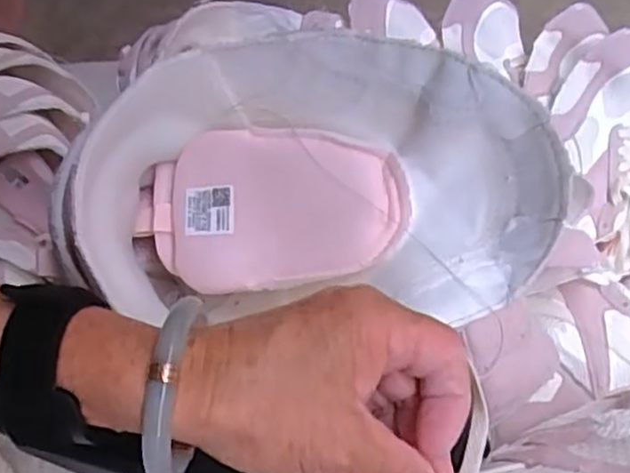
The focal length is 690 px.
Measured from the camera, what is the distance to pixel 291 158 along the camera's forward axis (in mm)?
353

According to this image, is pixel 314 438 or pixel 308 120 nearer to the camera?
pixel 314 438

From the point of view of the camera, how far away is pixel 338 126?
1.147 ft

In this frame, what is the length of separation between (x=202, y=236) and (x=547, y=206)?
0.550 ft

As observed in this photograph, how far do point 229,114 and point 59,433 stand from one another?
17.9 cm

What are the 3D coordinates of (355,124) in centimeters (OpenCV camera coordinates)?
(2.0, -5.5, 34.7)

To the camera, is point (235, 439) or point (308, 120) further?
point (308, 120)

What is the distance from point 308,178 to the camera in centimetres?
34.9

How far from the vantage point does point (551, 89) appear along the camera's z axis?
64.6cm

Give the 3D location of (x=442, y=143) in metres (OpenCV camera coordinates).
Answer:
(0.058, -0.042, 0.322)

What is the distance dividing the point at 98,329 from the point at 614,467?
8.55 inches

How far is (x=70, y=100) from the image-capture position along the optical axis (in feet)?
2.165

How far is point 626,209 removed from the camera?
619 millimetres

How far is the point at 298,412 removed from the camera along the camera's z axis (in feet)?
0.736

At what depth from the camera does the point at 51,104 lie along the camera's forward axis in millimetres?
636

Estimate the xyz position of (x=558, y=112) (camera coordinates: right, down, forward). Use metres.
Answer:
(0.222, -0.112, 0.639)

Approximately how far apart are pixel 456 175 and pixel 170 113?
14.8cm

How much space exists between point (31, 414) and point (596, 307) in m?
0.481

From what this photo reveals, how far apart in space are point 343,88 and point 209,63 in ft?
0.216

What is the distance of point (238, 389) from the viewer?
0.724ft
